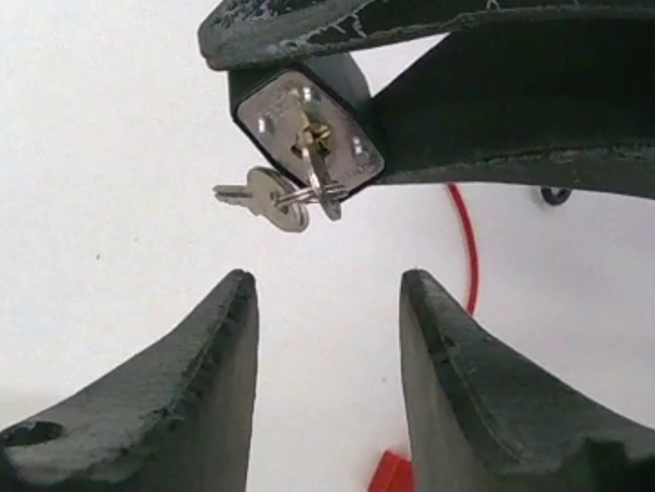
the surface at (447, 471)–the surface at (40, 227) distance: 35.0 centimeters.
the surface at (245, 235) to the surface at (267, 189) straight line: 31.7 centimeters.
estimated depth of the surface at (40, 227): 39.8 centimeters.
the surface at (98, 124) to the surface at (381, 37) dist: 31.6 centimeters.
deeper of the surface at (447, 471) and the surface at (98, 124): The surface at (98, 124).
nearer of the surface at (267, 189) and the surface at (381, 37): The surface at (381, 37).
